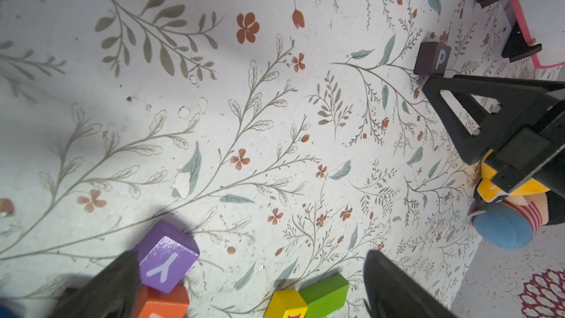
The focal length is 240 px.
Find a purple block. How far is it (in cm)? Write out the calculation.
Location: (167, 249)
Edges: (141, 240), (184, 274)
Size in pixels = sqrt((184 - 141)^2 + (274 - 240)^2) = 55 px
True size ≈ 3.3 cm
Depth = focal length * true size / size in pixels = 240 * 3.3 / 55 = 14.4 cm
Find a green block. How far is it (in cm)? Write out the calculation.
Location: (324, 295)
Edges: (315, 283), (329, 314)
Size in pixels = sqrt((329 - 315)^2 + (314 - 283)^2) = 34 px
True size ≈ 3.4 cm
Depth = focal length * true size / size in pixels = 240 * 3.4 / 34 = 24.0 cm
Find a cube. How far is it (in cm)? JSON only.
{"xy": [159, 313], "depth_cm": 14.5}
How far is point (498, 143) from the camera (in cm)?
18.2
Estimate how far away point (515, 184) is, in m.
0.17
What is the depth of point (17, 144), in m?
0.10
